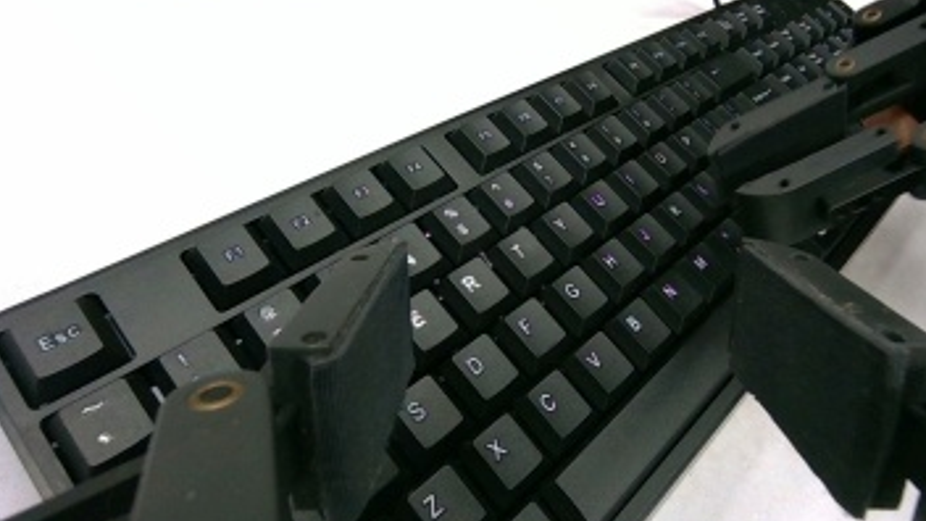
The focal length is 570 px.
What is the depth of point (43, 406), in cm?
11.5
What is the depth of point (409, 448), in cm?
13.1
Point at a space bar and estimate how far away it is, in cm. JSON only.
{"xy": [601, 480], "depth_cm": 14.1}
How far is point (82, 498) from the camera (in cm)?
5.6
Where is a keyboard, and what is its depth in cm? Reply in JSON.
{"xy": [551, 201], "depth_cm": 18.6}
